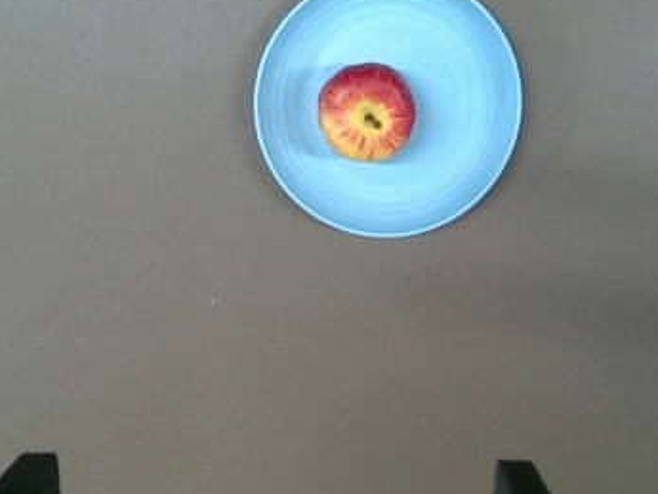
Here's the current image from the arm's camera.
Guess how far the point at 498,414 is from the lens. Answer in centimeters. Approximately 62.9 centimeters
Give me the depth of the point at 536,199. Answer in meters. Approximately 0.586 meters
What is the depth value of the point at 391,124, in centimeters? Approximately 51.4 centimeters
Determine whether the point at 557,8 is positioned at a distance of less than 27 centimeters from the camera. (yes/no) No
